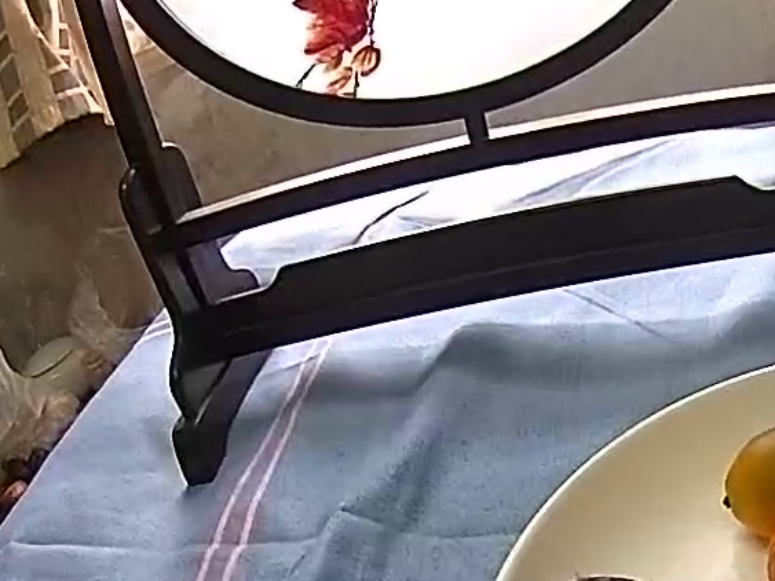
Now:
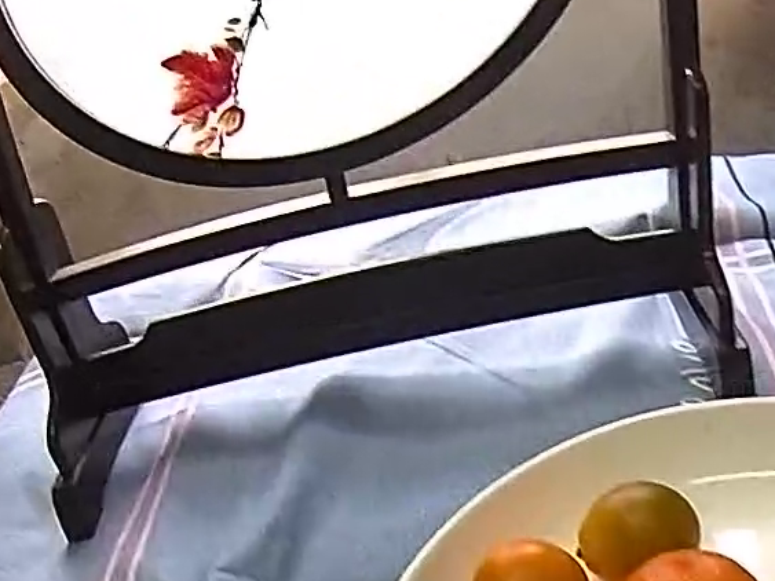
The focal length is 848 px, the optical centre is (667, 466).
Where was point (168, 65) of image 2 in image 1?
[300, 4]
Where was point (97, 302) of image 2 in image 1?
[226, 246]
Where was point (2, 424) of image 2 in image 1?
[125, 370]
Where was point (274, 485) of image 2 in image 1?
[404, 430]
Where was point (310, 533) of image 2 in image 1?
[439, 478]
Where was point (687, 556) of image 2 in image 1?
out of view
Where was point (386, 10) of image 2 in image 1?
out of view
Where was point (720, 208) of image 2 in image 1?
out of view
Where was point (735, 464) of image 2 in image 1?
out of view
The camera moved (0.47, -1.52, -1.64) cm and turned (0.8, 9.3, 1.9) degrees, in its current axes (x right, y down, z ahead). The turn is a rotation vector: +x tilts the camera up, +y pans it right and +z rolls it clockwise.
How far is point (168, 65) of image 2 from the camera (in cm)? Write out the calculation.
Same point in image 1: (300, 4)
Lens distortion: too large to triangulate
Estimated depth ~ 29.5 cm
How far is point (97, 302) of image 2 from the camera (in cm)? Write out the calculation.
Same point in image 1: (226, 246)
Lens distortion: too large to triangulate
Estimated depth ~ 51.3 cm
